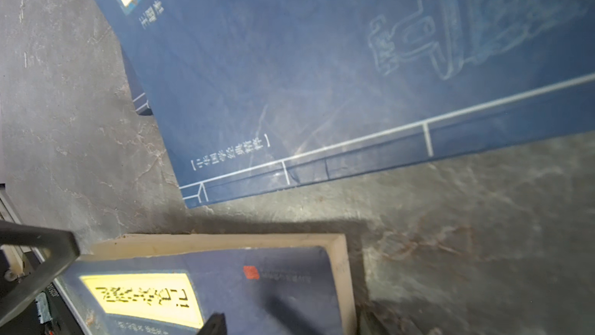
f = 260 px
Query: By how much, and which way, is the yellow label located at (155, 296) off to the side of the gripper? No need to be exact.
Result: 7 centimeters left
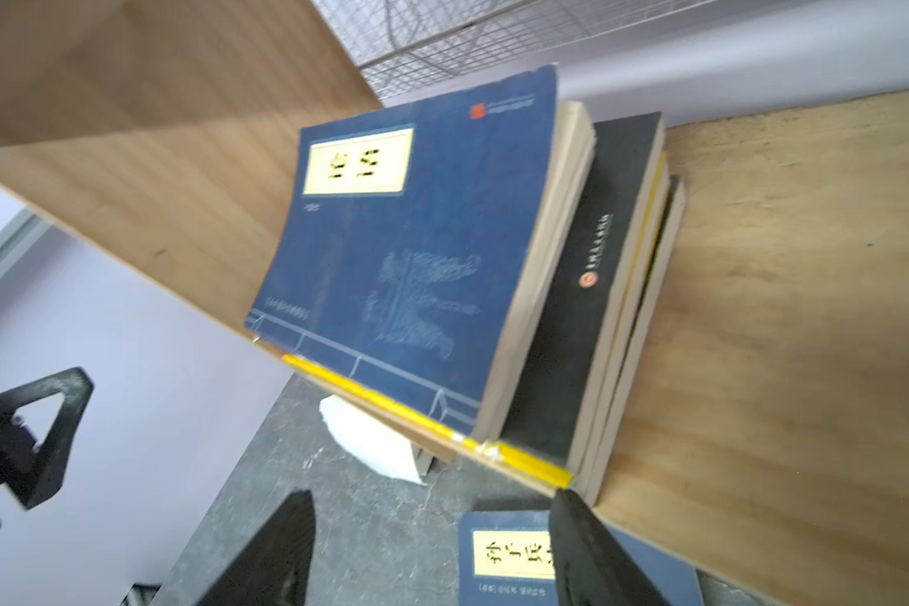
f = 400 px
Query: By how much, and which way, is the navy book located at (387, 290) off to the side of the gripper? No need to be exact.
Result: 2 centimeters left
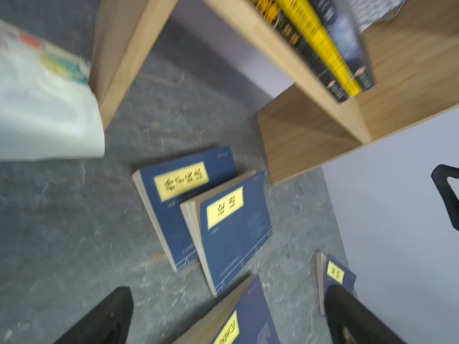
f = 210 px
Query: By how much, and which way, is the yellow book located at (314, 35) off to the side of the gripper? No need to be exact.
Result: 7 centimeters right
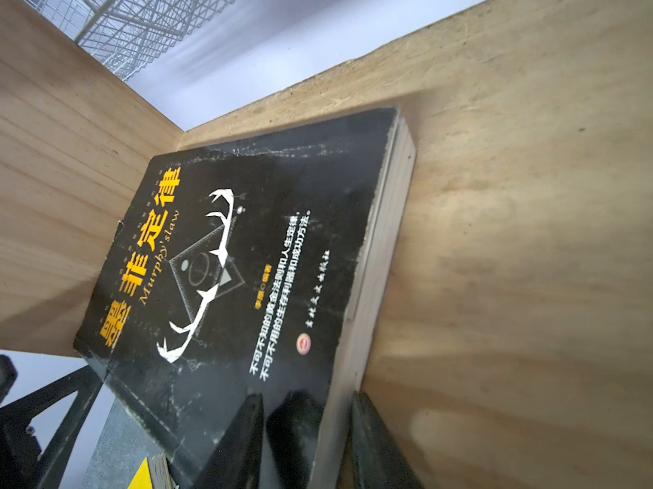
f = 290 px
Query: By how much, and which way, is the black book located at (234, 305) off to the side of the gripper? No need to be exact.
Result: 3 centimeters left
